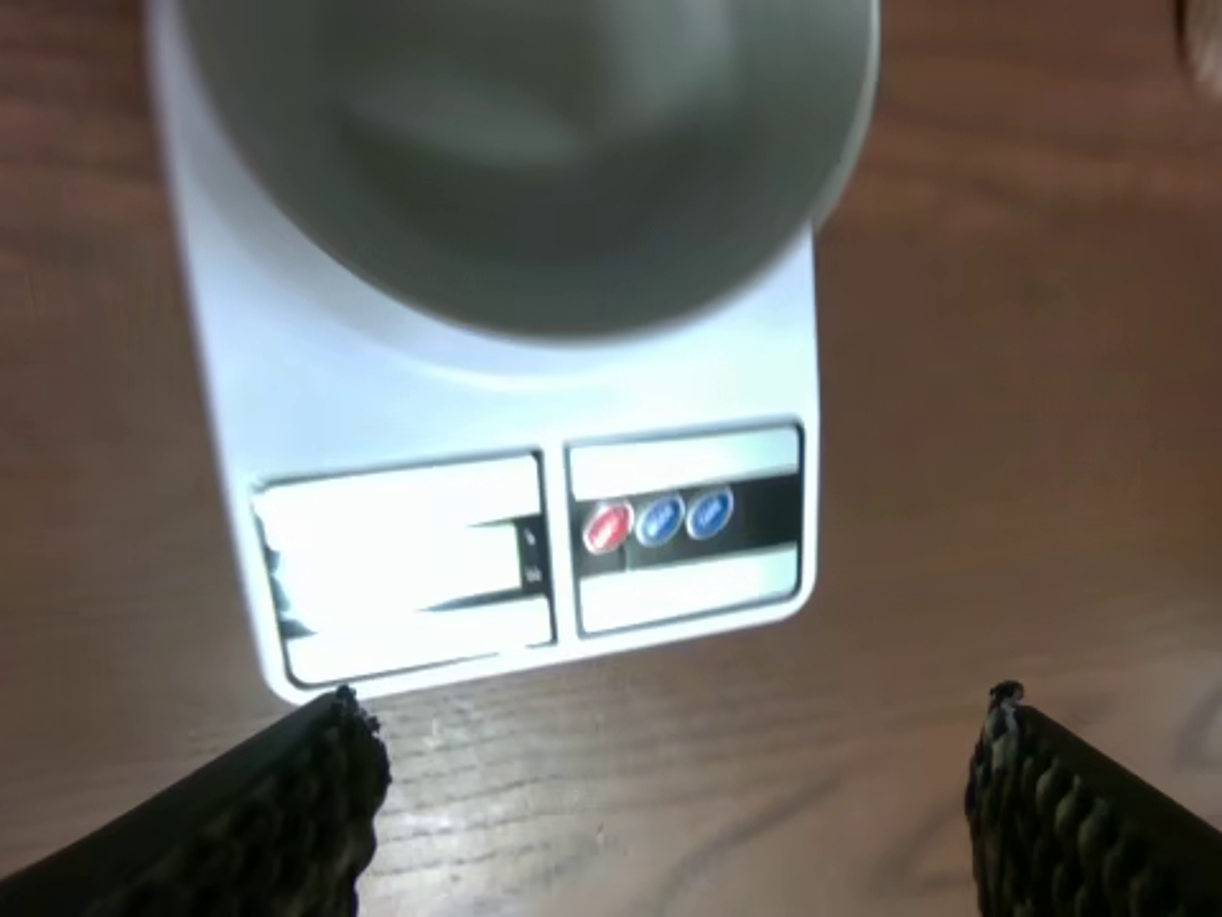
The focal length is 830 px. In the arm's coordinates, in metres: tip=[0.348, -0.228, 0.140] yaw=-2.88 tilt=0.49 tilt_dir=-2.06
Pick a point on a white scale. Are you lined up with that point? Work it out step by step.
White scale: at (520, 505)
Going straight down, the gripper lands at: (509, 542)
Gap right in the picture ≈ 0.003 m
Gap up in the picture ≈ 0.010 m
Picture right, in the arm's axes = (cos(yaw), sin(yaw)) = (cos(-2.88), sin(-2.88)) = (-0.966, -0.259)
Picture up, in the arm's axes = (-sin(yaw), cos(yaw)) = (0.259, -0.966)
Move = gap right * picture right + gap up * picture up = 0.003 * (-0.966, -0.259) + 0.010 * (0.259, -0.966) = (0.000, -0.010) m
New position = tip + move = (0.348, -0.228) + (0.000, -0.010) = (0.348, -0.238) m
Distance to move = sqrt(0.000^2 + (-0.010)^2) = 0.010 m
Lined up (within 0.02 m)? 0.010 < 0.02, so yes
